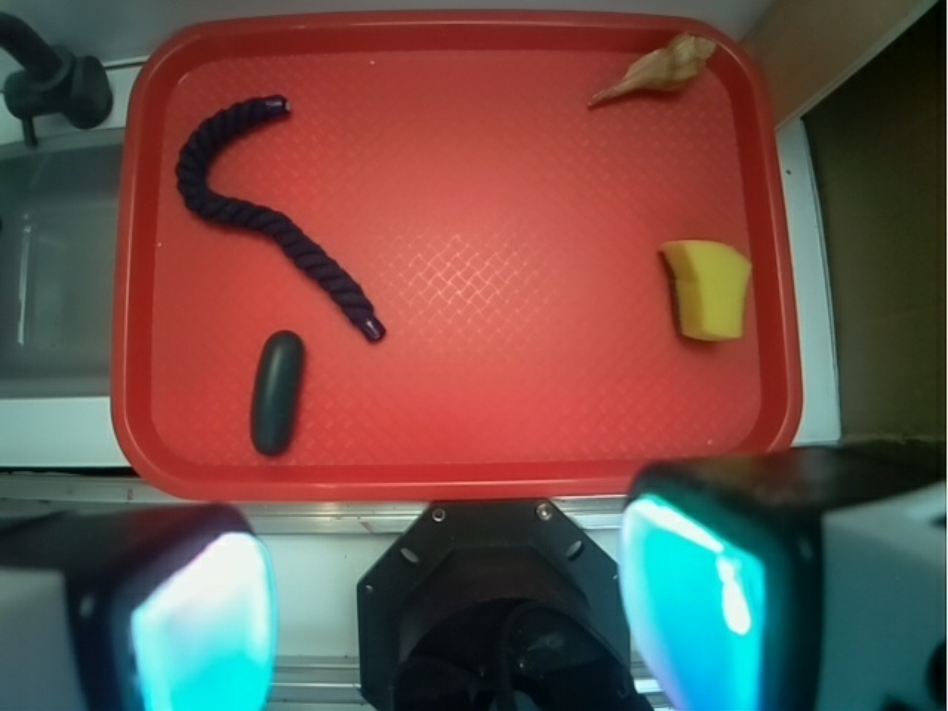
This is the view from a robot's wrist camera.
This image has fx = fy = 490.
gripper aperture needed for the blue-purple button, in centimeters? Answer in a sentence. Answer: No blue-purple button in view, so I can't say.
